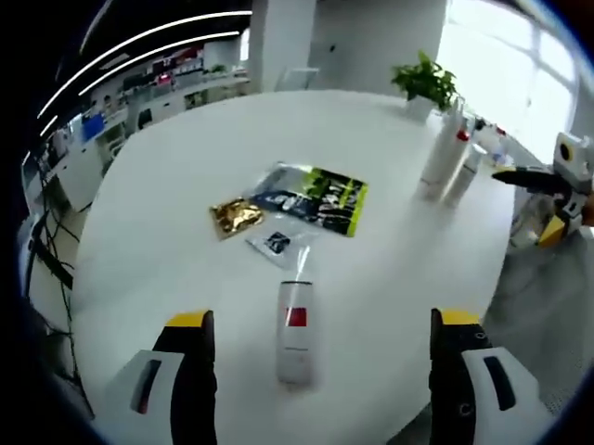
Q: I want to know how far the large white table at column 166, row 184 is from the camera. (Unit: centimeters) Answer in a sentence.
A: The camera sees the large white table at column 166, row 184 at a depth of 27.4 centimeters.
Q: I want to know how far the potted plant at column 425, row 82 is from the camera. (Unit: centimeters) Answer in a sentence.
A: The camera sees the potted plant at column 425, row 82 at a depth of 62.7 centimeters.
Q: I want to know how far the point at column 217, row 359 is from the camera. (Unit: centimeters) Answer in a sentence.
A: The camera sees the point at column 217, row 359 at a depth of 12.6 centimeters.
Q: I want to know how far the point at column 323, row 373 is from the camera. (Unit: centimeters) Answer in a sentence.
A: The camera sees the point at column 323, row 373 at a depth of 13.0 centimeters.
